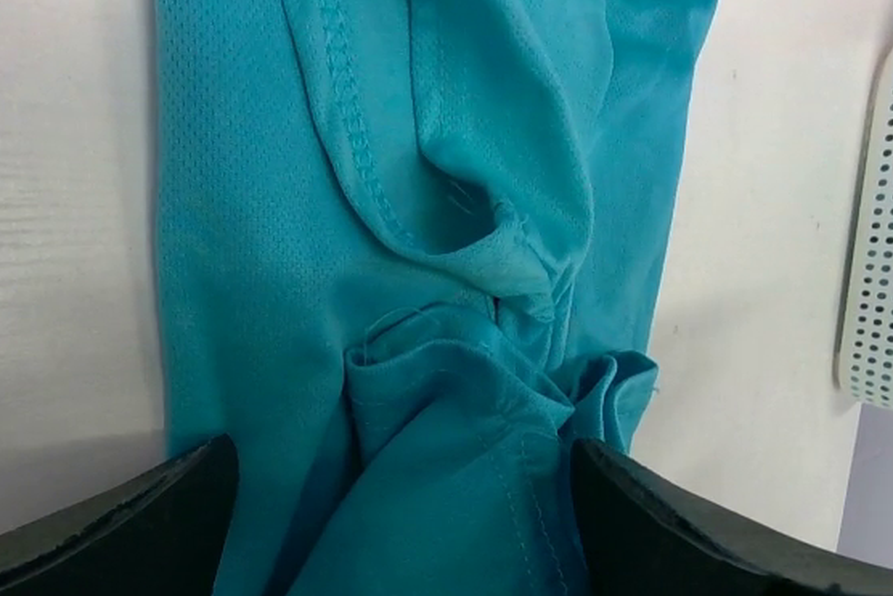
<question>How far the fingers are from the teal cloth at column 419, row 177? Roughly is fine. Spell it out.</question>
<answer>Seven centimetres.</answer>
